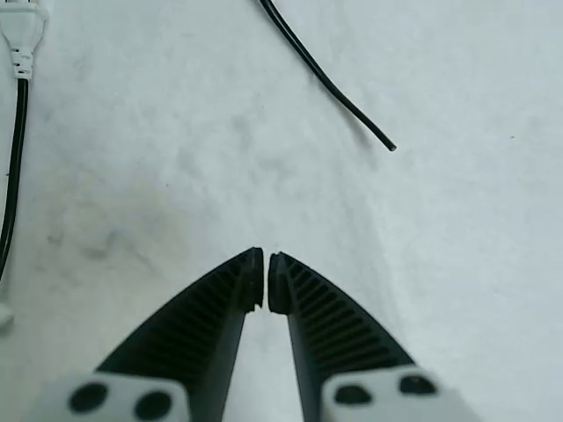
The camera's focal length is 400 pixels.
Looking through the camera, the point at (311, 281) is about 11.8 cm away.
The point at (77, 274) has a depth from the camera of 22.6 cm.
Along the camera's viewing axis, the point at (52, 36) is 22.0 cm out.
